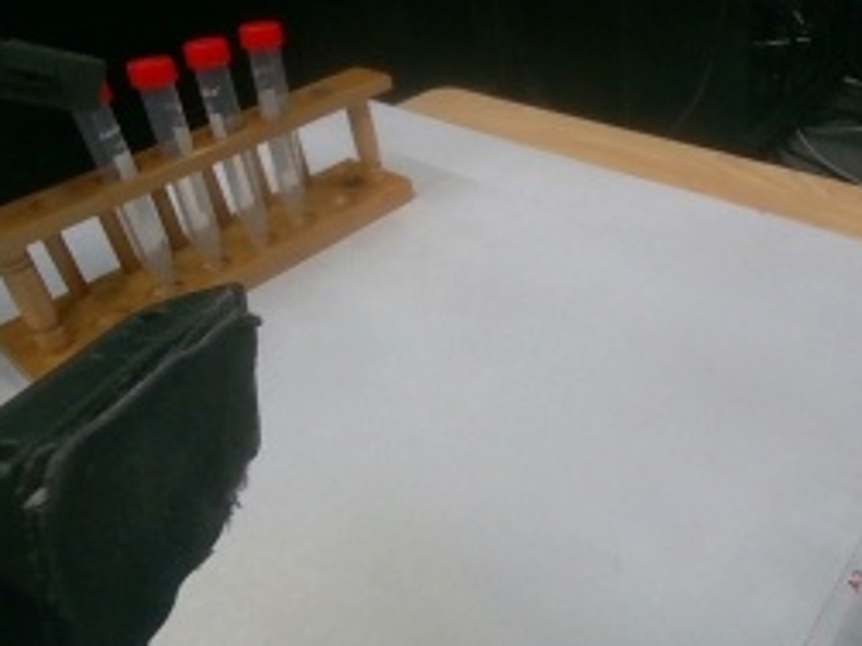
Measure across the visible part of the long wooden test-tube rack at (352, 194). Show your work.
Actual span ≈ 21.5 cm
Edges: (13, 293), (376, 148)
Span in the image = √((376 - 13)² + (293 - 148)²) = 391 px
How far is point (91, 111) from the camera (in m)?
0.342
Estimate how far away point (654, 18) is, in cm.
155.9
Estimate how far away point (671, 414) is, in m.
0.314
